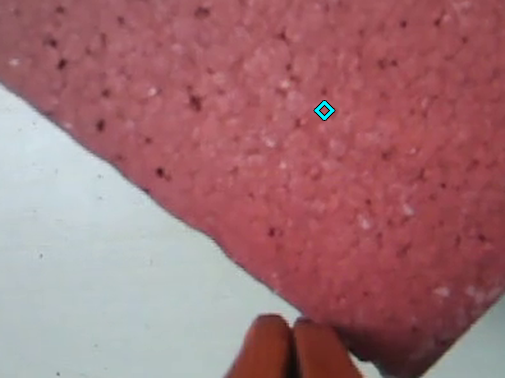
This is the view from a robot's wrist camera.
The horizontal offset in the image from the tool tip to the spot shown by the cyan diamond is 0.2 in to the right.
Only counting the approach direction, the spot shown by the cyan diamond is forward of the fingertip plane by 0.3 in.
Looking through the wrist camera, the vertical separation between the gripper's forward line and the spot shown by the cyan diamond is 1.9 in up.
